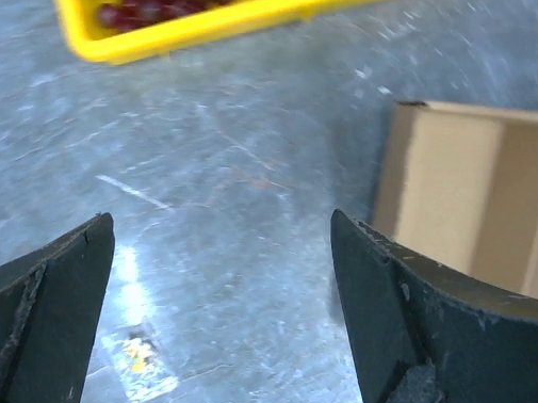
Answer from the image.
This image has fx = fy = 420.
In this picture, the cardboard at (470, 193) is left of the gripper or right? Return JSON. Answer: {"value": "right"}
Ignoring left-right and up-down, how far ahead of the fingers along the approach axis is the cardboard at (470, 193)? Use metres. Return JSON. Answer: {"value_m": 0.120}
